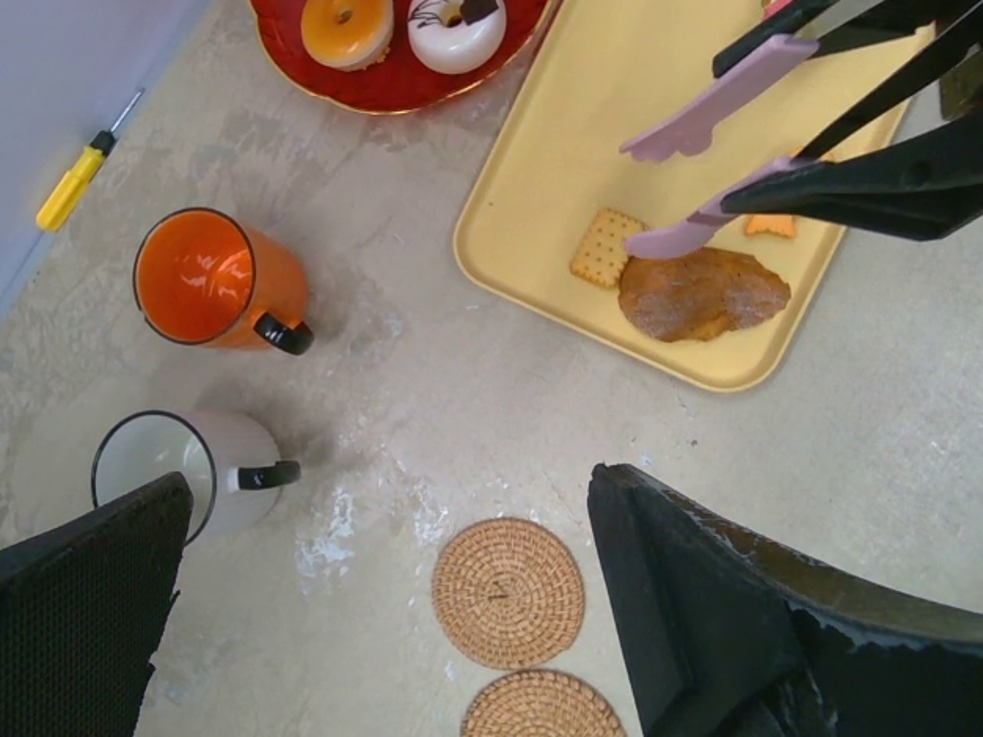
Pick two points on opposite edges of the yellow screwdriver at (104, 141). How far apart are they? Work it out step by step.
True size ≈ 14.2 cm
Edge pixels: (43, 228), (142, 88)
Size in pixels = √((142 - 43)² + (228 - 88)²) = 171 px
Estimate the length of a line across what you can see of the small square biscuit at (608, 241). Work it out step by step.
True size ≈ 4.9 cm
Edge pixels: (589, 282), (622, 214)
Size in pixels = √((622 - 589)² + (282 - 214)²) = 76 px
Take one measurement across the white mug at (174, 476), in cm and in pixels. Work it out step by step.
True size ≈ 13.0 cm
Edge pixels: (91, 476), (299, 476)
Size in pixels = 299 - 91 = 208 px
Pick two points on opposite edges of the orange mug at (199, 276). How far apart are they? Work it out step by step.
True size ≈ 11.4 cm
Edge pixels: (134, 270), (307, 286)
Size in pixels = √((307 - 134)² + (286 - 270)²) = 174 px
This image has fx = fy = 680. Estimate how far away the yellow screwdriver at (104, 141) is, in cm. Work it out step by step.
Distance from the camera = focal length × true size / size in pixels = 680 × 14.2 / 171 = 56.5 cm
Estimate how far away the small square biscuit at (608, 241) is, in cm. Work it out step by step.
Distance from the camera = focal length × true size / size in pixels = 680 × 4.9 / 76 = 43.8 cm
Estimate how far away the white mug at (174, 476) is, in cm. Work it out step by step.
Distance from the camera = focal length × true size / size in pixels = 680 × 13.0 / 208 = 42.5 cm
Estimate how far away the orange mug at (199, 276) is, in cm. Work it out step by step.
Distance from the camera = focal length × true size / size in pixels = 680 × 11.4 / 174 = 44.6 cm
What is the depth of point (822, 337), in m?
0.411
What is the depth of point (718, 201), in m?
0.284
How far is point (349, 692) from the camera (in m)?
0.469
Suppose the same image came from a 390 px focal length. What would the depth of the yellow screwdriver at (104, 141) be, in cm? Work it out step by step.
Distance from the camera = focal length × true size / size in pixels = 390 × 14.2 / 171 = 32.4 cm
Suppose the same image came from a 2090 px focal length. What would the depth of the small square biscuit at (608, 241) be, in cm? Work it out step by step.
Distance from the camera = focal length × true size / size in pixels = 2090 × 4.9 / 76 = 134.8 cm
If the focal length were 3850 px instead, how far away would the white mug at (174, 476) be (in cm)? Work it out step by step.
Distance from the camera = focal length × true size / size in pixels = 3850 × 13.0 / 208 = 240.6 cm
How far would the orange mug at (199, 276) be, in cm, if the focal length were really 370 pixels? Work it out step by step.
Distance from the camera = focal length × true size / size in pixels = 370 × 11.4 / 174 = 24.2 cm
